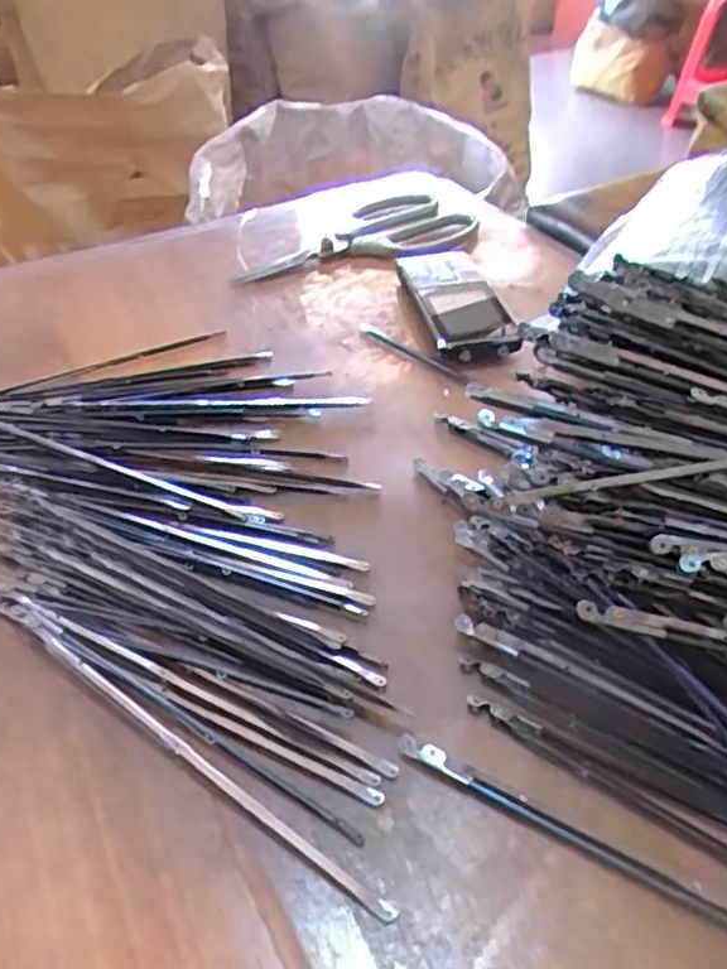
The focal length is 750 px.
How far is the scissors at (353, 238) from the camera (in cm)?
59.4
